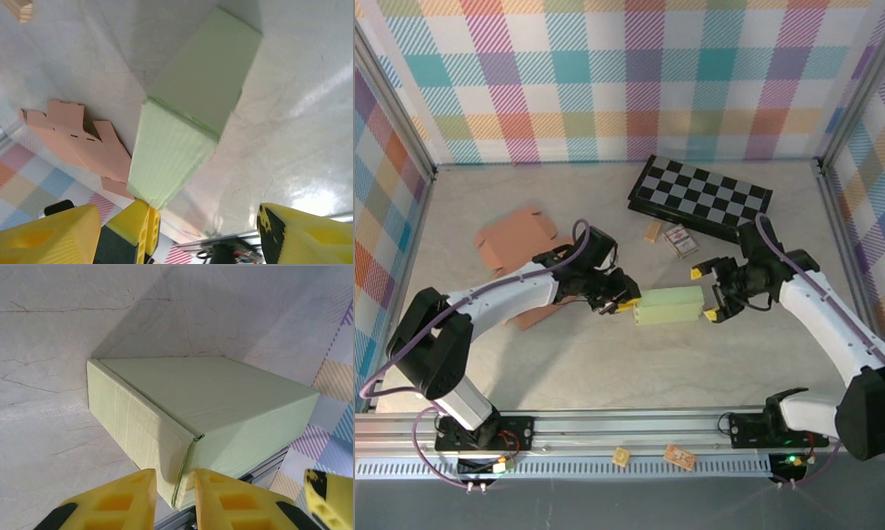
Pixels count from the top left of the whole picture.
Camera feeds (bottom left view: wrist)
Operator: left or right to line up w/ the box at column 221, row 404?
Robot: right
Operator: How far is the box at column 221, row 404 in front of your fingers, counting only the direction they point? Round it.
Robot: about 0.03 m
